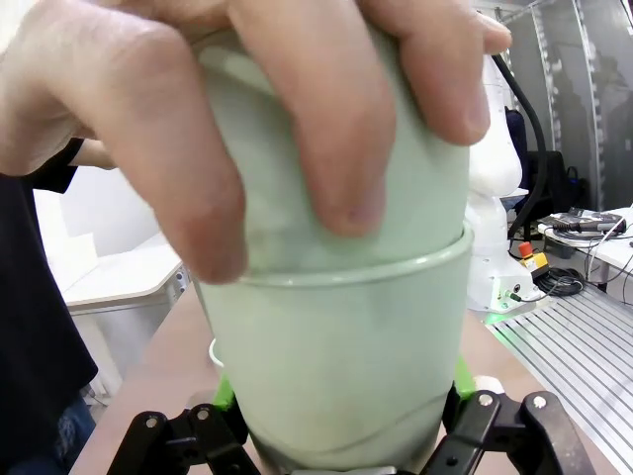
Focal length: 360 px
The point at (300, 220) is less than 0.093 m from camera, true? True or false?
True

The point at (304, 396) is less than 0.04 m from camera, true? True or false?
False

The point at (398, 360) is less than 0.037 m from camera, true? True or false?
False

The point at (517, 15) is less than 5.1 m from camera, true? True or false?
True

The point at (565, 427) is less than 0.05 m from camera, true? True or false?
False

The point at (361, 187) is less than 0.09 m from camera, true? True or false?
True

